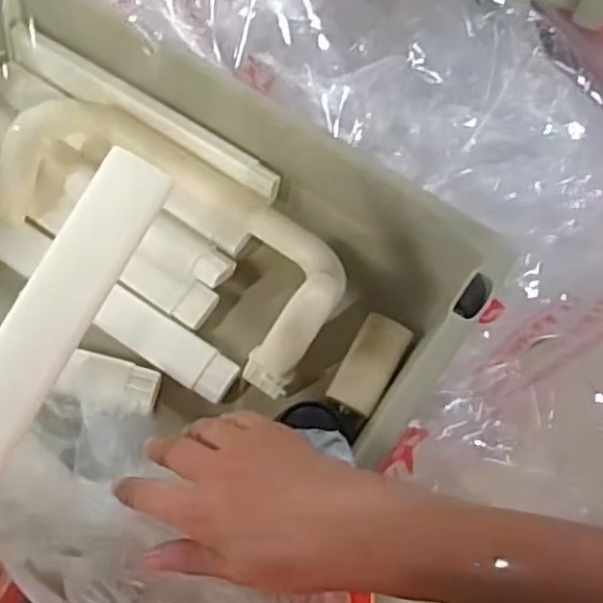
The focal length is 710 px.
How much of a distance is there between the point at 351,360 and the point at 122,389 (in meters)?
0.162

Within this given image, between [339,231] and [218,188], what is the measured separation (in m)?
0.098

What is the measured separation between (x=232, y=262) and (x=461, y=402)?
201 millimetres

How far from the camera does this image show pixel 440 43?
0.629 meters

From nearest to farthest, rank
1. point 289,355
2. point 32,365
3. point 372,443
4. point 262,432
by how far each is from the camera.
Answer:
point 32,365 < point 262,432 < point 372,443 < point 289,355

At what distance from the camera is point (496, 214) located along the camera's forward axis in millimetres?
534

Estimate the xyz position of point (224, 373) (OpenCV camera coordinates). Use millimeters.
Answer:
(-55, 51, 502)

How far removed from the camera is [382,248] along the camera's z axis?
532mm

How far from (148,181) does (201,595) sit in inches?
8.31

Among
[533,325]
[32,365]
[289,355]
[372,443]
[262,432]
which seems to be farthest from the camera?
[533,325]

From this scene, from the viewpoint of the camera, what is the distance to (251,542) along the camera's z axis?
1.115 ft

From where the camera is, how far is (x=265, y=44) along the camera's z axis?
617 millimetres

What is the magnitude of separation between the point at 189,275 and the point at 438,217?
0.594 ft

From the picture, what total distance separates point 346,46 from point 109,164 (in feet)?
1.119

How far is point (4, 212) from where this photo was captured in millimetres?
514

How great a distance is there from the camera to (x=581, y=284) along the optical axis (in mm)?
596

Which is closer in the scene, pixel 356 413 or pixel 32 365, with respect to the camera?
pixel 32 365

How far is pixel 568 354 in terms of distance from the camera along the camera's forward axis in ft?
2.169

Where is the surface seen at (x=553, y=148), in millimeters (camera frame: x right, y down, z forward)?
(195, -118, 563)

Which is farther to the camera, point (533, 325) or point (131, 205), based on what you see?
point (533, 325)

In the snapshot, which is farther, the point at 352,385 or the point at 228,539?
the point at 352,385

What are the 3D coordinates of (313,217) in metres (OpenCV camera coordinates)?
(0.009, -0.065, 0.552)

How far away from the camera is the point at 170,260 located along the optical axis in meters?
0.513
